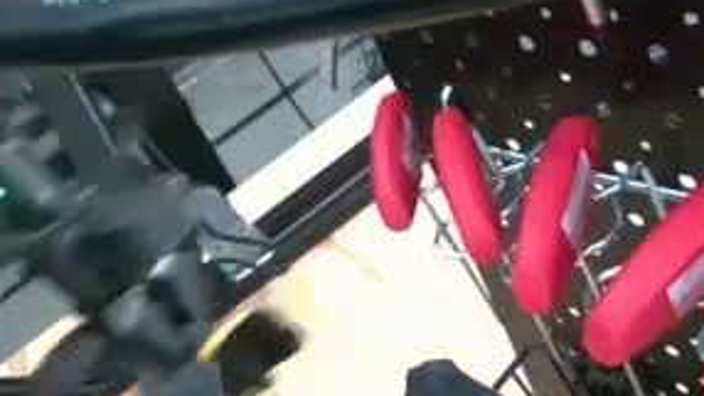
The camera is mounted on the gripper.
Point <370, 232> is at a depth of 755 mm.
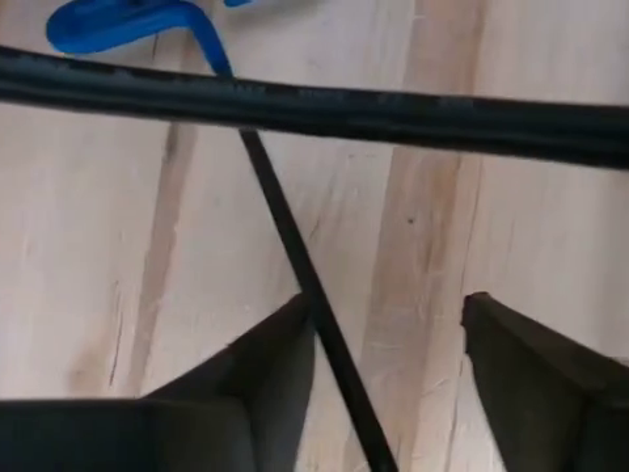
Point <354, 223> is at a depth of 172 mm.
